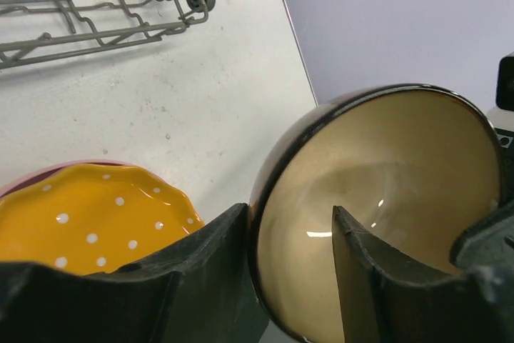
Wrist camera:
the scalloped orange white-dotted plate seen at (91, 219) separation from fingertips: 20.6cm
